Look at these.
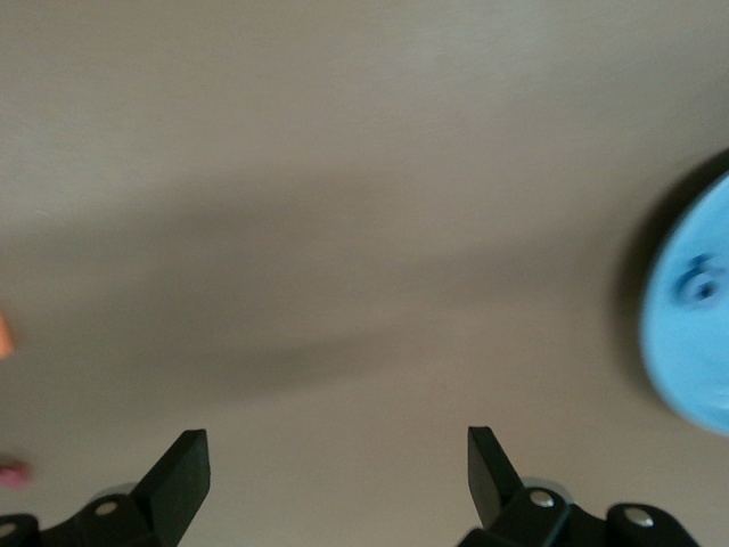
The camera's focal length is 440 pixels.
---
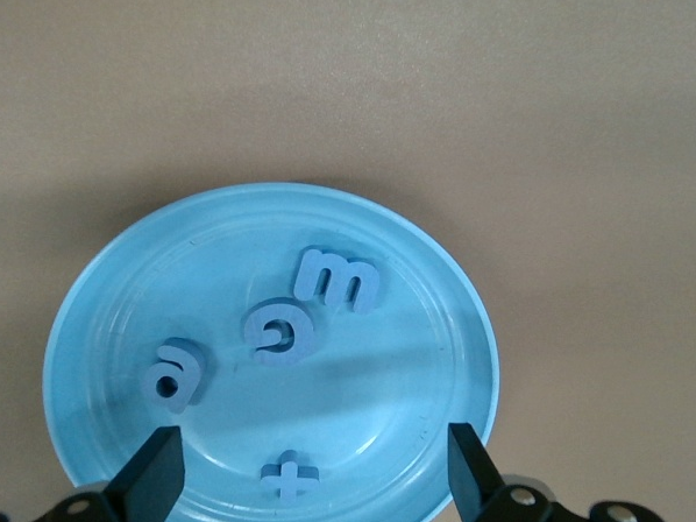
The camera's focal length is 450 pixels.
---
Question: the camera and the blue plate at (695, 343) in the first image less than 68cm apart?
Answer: yes

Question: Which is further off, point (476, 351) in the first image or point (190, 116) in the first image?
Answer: point (476, 351) in the first image

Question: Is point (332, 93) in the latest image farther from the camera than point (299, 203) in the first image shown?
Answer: no

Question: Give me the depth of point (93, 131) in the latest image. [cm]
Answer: approximately 18.2cm

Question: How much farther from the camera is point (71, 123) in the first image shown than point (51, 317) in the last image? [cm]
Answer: 3.7cm

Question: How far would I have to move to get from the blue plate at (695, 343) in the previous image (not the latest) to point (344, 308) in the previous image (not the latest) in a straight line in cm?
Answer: approximately 22.7cm

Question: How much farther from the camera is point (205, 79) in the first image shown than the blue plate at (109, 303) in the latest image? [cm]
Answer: 4.4cm

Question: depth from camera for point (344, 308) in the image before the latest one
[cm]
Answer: approximately 27.4cm

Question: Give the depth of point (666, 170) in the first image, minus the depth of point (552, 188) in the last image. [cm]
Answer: 4.6cm

